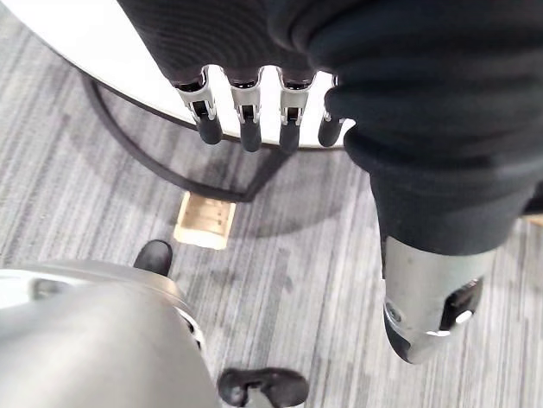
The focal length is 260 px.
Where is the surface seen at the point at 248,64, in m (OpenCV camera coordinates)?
(-0.007, -0.043, 0.083)

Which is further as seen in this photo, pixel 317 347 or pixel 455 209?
pixel 317 347

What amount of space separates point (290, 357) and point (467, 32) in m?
0.65

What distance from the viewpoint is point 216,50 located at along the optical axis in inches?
2.98

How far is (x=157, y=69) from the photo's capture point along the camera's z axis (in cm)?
24.6

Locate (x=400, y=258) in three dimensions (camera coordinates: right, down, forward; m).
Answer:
(0.045, 0.019, 0.089)

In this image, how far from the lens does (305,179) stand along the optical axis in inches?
25.12

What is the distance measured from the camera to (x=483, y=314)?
68.4cm

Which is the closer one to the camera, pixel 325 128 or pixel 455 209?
pixel 455 209

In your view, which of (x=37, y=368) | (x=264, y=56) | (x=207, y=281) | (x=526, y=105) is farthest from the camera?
(x=207, y=281)

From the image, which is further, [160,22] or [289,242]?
[289,242]

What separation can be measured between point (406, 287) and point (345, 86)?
75 mm

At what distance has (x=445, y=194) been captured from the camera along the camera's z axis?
5.9 centimetres

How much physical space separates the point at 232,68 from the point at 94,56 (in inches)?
8.76

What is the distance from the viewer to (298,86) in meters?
0.13

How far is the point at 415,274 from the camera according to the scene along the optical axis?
0.294 feet

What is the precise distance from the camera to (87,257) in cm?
51.6

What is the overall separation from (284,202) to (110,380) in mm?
493

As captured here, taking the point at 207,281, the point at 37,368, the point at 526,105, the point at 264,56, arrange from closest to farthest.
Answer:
the point at 526,105, the point at 264,56, the point at 37,368, the point at 207,281

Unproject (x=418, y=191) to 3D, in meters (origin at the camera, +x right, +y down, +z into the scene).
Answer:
(0.035, -0.003, 0.061)

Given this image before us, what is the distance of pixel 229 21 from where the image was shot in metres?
0.06

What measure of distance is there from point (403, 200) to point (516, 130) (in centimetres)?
2.7

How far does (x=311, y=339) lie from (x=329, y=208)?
30.8 centimetres
